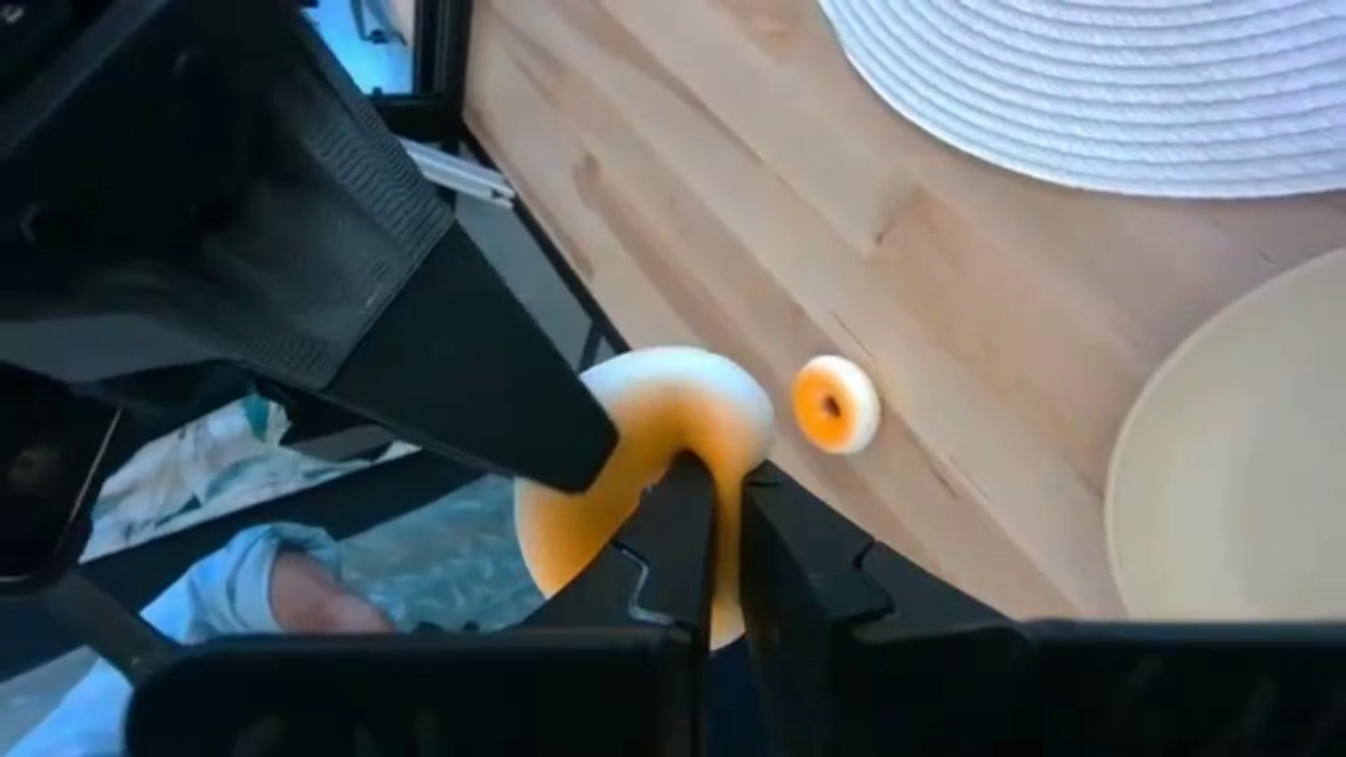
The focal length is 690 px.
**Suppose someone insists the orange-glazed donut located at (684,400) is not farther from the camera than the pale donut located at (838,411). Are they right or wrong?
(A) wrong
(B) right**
(B) right

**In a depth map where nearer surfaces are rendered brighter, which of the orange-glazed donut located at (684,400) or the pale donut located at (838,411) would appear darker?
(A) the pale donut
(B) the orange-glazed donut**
(A) the pale donut

